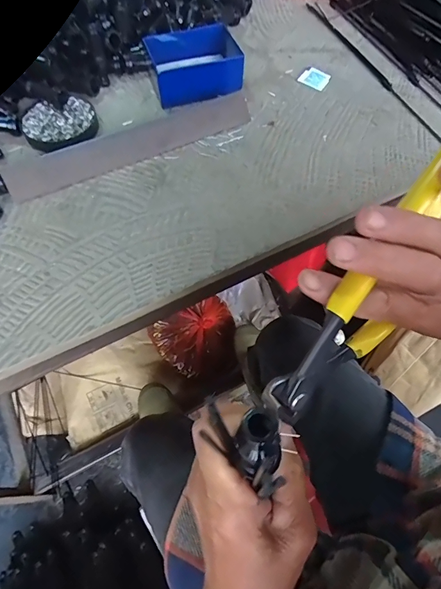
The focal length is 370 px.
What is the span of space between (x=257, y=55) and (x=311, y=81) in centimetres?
9.7

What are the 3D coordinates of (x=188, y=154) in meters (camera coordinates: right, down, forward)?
(-0.037, -0.161, 0.428)

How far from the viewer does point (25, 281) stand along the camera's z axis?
0.34 metres

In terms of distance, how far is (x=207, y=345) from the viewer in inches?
40.64

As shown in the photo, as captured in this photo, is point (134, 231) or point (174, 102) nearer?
point (134, 231)

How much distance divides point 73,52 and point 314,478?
652mm

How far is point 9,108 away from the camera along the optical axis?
44.0 cm

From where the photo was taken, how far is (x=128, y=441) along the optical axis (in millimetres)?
486

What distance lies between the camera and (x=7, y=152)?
431 mm

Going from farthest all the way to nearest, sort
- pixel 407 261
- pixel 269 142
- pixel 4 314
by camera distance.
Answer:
1. pixel 269 142
2. pixel 4 314
3. pixel 407 261

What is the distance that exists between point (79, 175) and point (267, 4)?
0.46 m

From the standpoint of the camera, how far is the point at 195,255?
0.36m

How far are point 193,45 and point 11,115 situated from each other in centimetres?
24.7

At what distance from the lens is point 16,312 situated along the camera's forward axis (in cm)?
33.0

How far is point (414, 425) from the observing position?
46.7cm

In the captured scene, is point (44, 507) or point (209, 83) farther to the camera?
point (44, 507)

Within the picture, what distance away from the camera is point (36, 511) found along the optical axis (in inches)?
38.20

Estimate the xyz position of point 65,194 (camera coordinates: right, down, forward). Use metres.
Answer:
(-0.168, -0.108, 0.400)

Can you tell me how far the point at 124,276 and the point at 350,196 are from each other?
0.832 feet

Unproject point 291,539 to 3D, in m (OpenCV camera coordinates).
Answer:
(0.036, 0.123, 0.186)

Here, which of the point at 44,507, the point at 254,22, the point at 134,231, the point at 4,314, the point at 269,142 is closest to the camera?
the point at 4,314

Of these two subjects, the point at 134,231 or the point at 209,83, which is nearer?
the point at 134,231

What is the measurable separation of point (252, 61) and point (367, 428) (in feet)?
1.73
